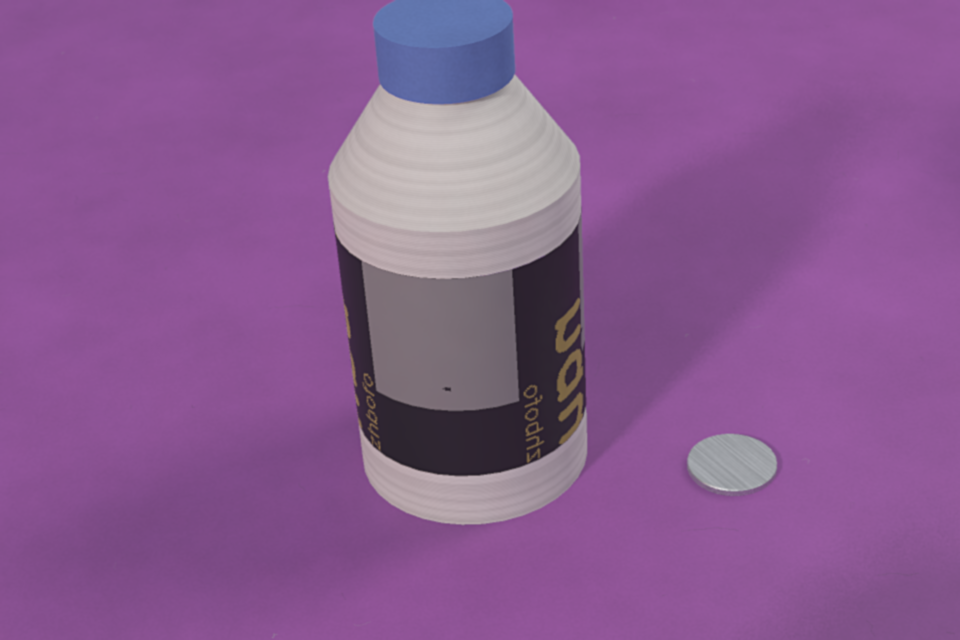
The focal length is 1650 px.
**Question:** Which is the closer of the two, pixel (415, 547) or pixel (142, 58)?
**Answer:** pixel (415, 547)

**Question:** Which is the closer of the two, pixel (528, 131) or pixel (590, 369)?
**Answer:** pixel (528, 131)

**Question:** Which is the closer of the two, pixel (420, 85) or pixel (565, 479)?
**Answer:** pixel (420, 85)

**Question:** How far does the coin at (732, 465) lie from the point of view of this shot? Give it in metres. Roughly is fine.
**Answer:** 0.40

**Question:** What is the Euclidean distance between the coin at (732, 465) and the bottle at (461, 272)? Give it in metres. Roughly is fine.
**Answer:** 0.09

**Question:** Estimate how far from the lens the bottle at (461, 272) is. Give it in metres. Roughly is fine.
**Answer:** 0.35

